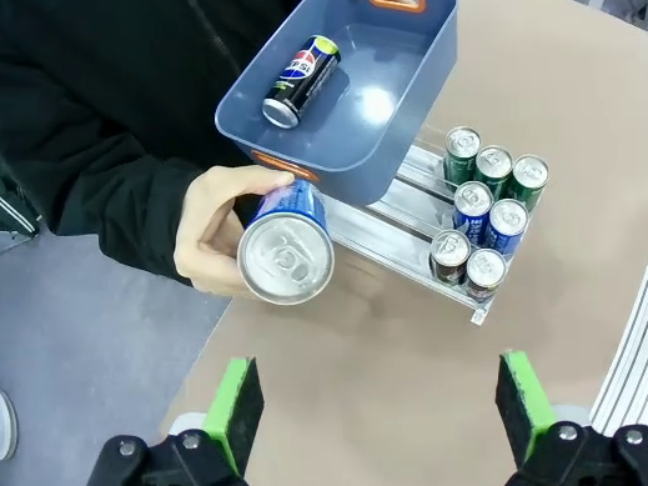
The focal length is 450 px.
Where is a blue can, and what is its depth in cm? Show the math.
Pixel: (473, 195)
Opposite edges: (455, 209), (488, 216)
Size in pixels = sqrt((488 - 455)**2 + (216 - 209)**2) = 34 px
Real size ~ 4.5 cm
Depth = focal length * real size / size in pixels = 450 * 4.5 / 34 = 59.6 cm
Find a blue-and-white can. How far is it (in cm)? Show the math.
Pixel: (507, 226)
Opposite edges: (489, 219), (522, 233)
Size in pixels = sqrt((522 - 489)**2 + (233 - 219)**2) = 36 px
Real size ~ 4.8 cm
Depth = focal length * real size / size in pixels = 450 * 4.8 / 36 = 60.0 cm
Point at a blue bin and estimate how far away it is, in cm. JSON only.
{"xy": [351, 139], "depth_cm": 52.7}
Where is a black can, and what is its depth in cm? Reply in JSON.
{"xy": [312, 64], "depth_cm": 51.6}
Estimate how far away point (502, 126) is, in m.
0.785
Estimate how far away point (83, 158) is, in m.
0.454
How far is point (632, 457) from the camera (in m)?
0.083
